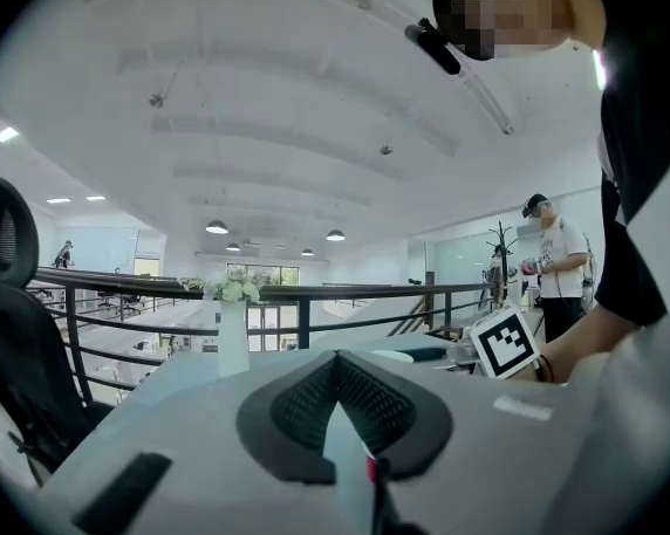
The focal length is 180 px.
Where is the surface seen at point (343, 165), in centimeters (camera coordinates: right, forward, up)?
(21.3, 383.4, 243.2)

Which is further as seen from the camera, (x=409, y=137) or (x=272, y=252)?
(x=272, y=252)

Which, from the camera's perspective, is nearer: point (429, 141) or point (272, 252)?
point (429, 141)

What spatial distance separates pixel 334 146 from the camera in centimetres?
330.1

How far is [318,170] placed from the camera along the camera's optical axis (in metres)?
4.006

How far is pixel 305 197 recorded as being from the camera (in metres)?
5.115

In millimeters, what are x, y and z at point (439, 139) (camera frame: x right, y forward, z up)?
(2018, 2628, 2443)

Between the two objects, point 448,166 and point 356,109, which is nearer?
point 356,109

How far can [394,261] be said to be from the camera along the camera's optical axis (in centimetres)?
474.2

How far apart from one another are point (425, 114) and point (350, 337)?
12.732 feet

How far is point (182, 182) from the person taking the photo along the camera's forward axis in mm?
3509

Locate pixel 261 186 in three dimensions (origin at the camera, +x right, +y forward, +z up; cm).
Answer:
(-203.3, 441.4, 224.9)

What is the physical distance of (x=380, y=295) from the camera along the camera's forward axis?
1.163 metres

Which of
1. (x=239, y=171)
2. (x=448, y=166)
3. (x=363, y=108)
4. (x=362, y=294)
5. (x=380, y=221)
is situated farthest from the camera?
(x=380, y=221)

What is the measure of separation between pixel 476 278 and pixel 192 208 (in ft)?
29.927

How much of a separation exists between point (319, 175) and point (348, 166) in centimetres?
81.1

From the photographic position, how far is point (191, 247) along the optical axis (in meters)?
5.481

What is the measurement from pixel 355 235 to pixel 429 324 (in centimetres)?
419.7

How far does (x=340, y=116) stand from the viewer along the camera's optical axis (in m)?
2.480

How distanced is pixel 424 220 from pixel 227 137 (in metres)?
4.600

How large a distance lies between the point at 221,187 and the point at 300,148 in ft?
8.818

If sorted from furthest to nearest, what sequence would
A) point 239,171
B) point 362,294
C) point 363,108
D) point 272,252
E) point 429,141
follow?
point 272,252 → point 239,171 → point 429,141 → point 363,108 → point 362,294

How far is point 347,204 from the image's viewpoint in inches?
218.69
